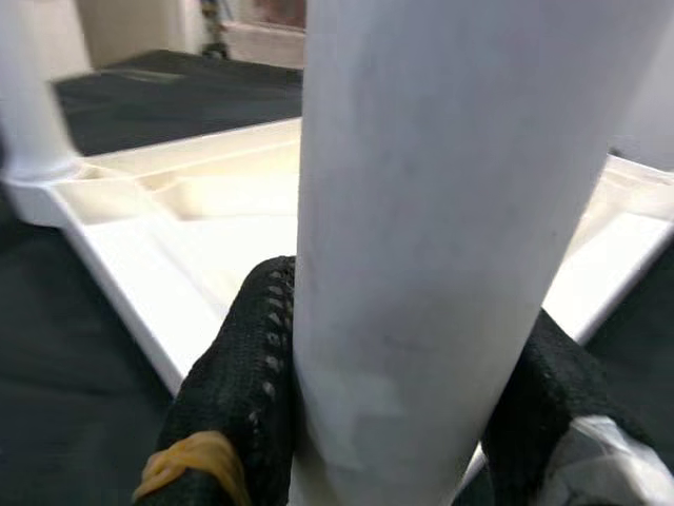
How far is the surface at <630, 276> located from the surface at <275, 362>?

30.6cm

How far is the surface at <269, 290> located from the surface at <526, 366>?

4.1cm

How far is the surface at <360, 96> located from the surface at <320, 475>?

5.7cm

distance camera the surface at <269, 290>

7.1cm

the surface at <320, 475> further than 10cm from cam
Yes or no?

no

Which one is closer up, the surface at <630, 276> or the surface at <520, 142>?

the surface at <520, 142>

